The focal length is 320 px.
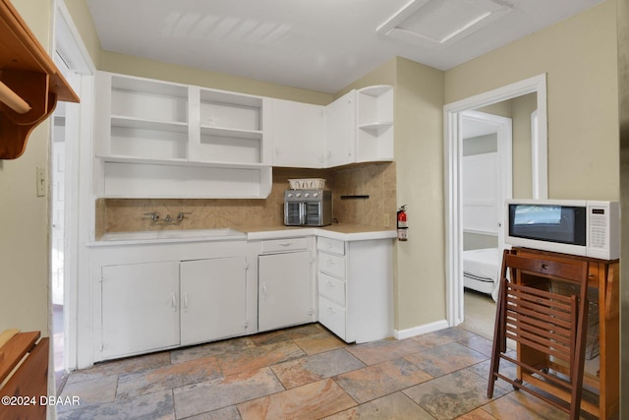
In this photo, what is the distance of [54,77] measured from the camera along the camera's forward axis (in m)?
1.01

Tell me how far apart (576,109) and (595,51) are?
35cm

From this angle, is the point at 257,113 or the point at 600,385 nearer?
the point at 600,385

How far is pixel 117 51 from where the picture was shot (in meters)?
2.70

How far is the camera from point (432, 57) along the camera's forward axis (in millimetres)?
2777

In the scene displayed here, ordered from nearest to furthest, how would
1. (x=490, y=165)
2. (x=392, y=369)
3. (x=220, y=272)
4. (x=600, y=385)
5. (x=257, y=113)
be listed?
(x=600, y=385), (x=392, y=369), (x=220, y=272), (x=257, y=113), (x=490, y=165)

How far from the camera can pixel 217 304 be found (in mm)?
2650

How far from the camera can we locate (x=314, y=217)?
125 inches

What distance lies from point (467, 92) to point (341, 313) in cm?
222

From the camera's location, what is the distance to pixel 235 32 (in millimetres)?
2412

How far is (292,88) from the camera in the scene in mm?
3504

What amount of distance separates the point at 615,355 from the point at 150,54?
3847 mm

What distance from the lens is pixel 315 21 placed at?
2260mm

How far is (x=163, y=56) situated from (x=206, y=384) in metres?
2.64

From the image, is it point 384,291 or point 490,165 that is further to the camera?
point 490,165

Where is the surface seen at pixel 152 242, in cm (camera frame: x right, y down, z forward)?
(-124, 25, 245)

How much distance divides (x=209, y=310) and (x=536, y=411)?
7.48 ft

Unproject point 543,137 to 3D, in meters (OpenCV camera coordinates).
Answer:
(1.61, -0.51, 2.24)

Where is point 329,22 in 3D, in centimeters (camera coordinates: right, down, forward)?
(11, -133, 227)

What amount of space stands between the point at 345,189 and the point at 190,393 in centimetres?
241

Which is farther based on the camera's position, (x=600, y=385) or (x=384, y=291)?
(x=384, y=291)

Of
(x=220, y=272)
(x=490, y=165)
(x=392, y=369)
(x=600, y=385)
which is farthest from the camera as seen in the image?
(x=490, y=165)

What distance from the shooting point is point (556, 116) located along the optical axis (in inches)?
85.8
